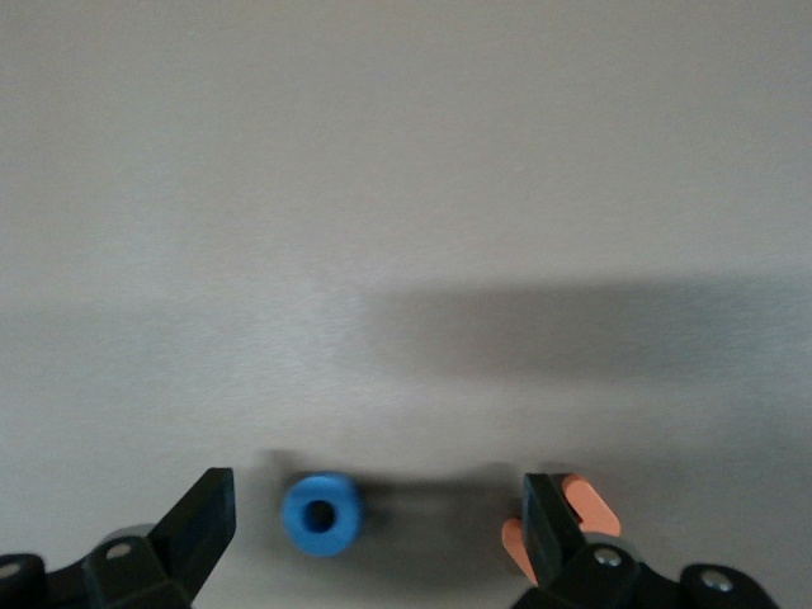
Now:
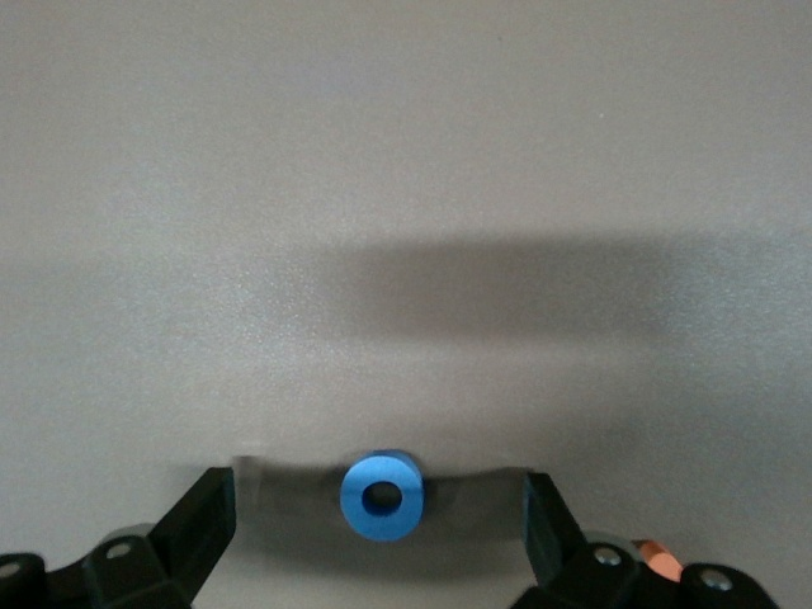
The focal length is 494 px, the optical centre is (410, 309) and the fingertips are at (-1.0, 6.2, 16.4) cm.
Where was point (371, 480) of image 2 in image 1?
[309, 499]
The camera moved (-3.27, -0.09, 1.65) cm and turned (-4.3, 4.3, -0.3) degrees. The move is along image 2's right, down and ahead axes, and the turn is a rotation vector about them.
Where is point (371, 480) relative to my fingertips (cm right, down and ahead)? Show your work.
Match in image 1: (309, 499)
Lens distortion: small
Corrected for the turn = (309, 499) rotated by (4.3, -4.3, 0.3) degrees = (272, 460)
Parallax in x = 272 - 371 = -99 px
Pixels from centre = 272 - 410 = -138 px
Depth = (focal length * move right - pixels from centre * move ahead) / parallax = (494 * (-3.27) - (-138) * 1.65) / (-99) = (-1615.38 - (-227.7)) / (-99) = -1387.68 / (-99) = 14.0 cm
Right of the camera = (x - centre x) * depth / focal length = (371 - 410) * 14.0 / 494 = -1.1 cm
Down from the camera = (y - centre y) * depth / focal length = (480 - 309) * 14.0 / 494 = 4.8 cm
Offset = (right, down, depth) - fingertips = (-1.1, 4.8, 14.0) - (-1.0, 6.2, 16.4) = (-0.1, -1.4, -2.4) cm
Between the fingers? maybe
